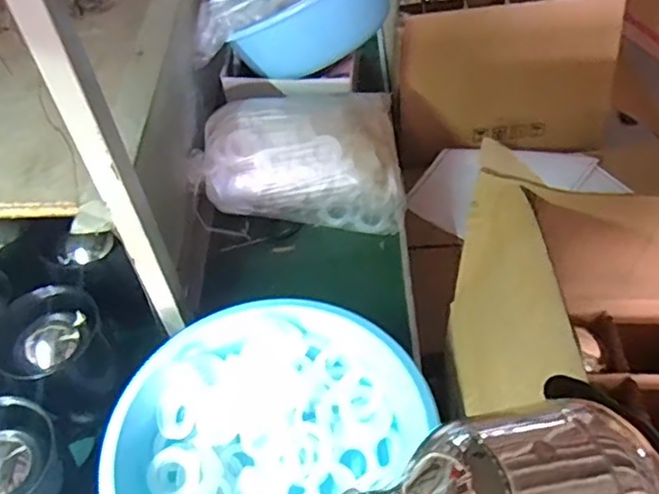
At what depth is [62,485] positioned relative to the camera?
0.720 metres

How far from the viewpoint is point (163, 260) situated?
2.554 feet

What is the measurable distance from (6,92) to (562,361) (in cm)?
85.3

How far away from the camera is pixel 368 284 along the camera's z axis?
102.6 cm

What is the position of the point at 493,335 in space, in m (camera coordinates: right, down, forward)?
(0.186, 0.101, 0.704)

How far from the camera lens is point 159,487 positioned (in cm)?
73.9

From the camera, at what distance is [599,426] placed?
30.0 centimetres

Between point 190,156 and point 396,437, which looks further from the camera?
point 190,156

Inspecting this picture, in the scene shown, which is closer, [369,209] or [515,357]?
[515,357]

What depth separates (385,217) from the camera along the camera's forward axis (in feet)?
3.465

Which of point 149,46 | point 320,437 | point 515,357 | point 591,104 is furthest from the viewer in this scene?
point 591,104

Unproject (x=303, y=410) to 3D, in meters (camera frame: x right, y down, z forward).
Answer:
(-0.034, 0.213, 0.808)

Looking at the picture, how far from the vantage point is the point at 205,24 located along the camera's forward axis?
1112 mm

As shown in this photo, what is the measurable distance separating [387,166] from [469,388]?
0.432 m

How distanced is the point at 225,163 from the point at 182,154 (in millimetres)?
97

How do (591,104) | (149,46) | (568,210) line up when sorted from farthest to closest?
(591,104)
(149,46)
(568,210)

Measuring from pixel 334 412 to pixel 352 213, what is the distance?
1.272 ft

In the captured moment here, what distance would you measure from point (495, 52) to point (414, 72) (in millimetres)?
161

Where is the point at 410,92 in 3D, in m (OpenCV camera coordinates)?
(0.164, -0.312, 1.247)

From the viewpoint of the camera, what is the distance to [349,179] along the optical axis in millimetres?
1019

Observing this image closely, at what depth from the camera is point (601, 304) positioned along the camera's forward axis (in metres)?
0.860

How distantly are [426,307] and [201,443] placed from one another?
0.503 meters

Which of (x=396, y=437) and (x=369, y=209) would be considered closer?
(x=396, y=437)
